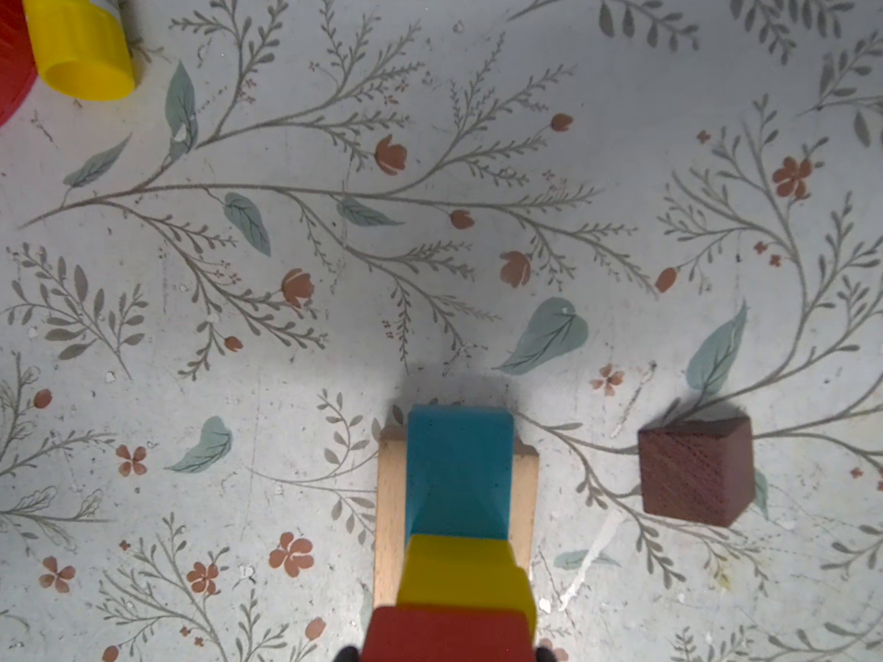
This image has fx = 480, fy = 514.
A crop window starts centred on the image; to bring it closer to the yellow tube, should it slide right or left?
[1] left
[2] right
[1] left
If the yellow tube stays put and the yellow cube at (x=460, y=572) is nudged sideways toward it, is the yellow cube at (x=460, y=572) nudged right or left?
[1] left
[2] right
[1] left
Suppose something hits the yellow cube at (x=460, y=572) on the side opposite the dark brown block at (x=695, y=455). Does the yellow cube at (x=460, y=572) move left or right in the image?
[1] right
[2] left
[1] right
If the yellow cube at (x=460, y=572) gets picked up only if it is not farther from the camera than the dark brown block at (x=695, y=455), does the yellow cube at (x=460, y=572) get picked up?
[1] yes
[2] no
[1] yes
